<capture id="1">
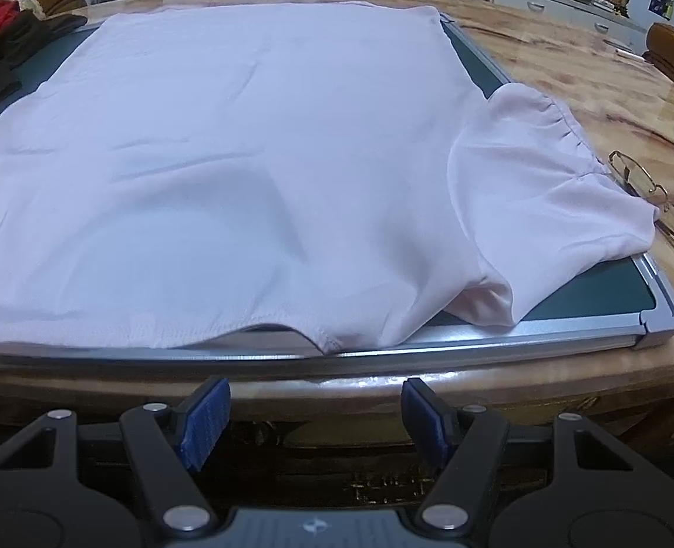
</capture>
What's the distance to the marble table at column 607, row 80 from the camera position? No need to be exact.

24 inches

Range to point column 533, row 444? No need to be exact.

3 inches

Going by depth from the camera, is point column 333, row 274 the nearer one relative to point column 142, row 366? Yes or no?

No

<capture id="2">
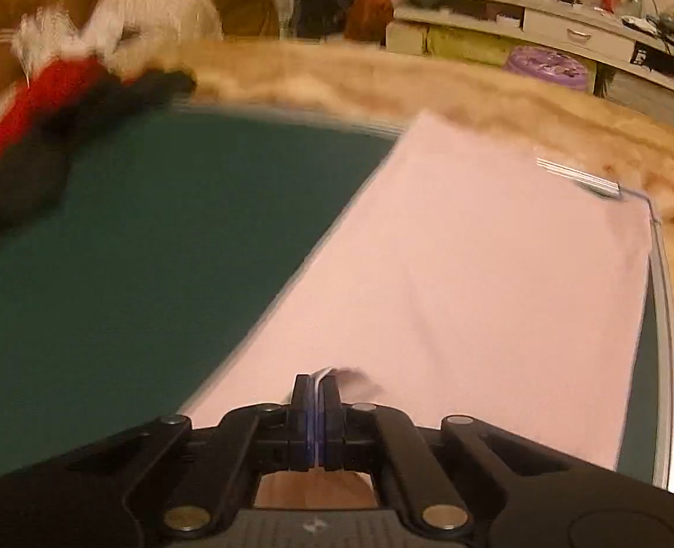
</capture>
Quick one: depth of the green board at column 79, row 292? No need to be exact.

12 inches

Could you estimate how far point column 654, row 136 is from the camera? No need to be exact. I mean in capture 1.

19 inches

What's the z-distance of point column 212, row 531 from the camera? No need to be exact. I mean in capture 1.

2 inches

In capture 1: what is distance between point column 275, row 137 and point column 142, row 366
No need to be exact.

8 inches

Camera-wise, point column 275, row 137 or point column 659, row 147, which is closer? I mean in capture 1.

Point column 275, row 137

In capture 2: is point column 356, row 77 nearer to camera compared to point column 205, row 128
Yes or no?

No

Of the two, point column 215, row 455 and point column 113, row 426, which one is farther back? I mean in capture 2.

Point column 113, row 426

